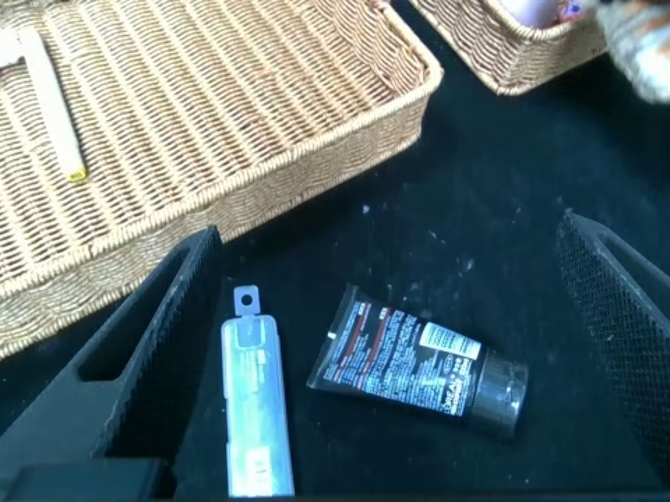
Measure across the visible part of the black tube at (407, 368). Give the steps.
True size ≈ 12.7 cm
Endpoints: (328, 335), (517, 414)
Size in the image = sqrt((517 - 328)^2 + (414 - 335)^2) = 205 px
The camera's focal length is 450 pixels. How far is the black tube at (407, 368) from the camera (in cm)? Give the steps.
Depth = focal length * true size / size in the image = 450 * 12.7 / 205 = 27.9 cm
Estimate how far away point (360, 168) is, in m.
0.362
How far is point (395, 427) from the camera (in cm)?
29.0
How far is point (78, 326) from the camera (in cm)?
29.8
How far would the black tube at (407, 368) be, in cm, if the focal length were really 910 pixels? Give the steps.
Depth = focal length * true size / size in the image = 910 * 12.7 / 205 = 56.4 cm
